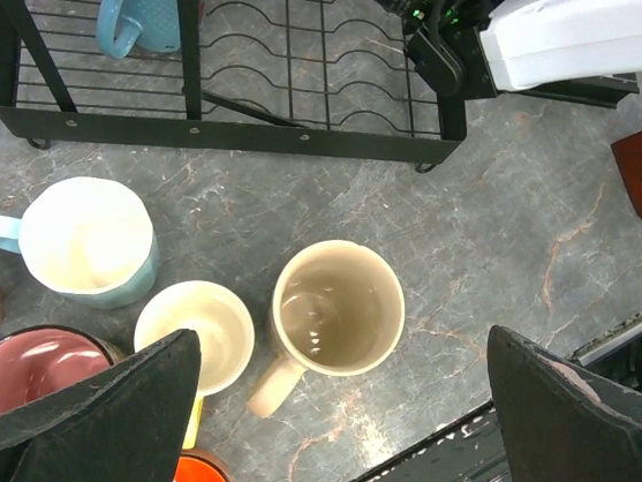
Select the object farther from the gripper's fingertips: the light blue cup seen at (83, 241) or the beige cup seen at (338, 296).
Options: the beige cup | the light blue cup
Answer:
the light blue cup
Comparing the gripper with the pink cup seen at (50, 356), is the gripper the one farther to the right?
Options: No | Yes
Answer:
Yes
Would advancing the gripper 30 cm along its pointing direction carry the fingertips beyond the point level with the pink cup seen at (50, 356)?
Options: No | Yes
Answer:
Yes
